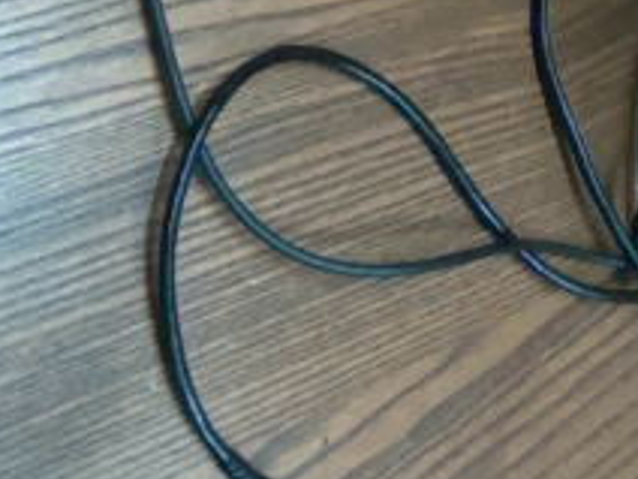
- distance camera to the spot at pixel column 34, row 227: 262 millimetres.
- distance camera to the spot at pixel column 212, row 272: 288 millimetres.
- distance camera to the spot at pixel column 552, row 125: 347 millimetres.
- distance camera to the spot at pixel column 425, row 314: 325 millimetres.
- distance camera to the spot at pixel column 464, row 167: 329 millimetres.
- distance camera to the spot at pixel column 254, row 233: 294 millimetres.
